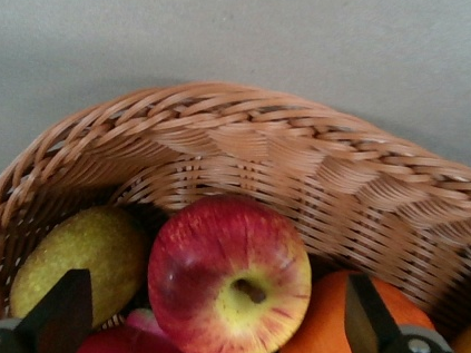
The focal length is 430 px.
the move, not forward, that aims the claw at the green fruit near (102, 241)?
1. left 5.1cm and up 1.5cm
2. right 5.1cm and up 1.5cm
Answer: 1
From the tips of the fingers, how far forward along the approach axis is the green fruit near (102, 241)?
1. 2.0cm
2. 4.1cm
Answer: 1
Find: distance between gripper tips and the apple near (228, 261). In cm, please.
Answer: 1.4cm
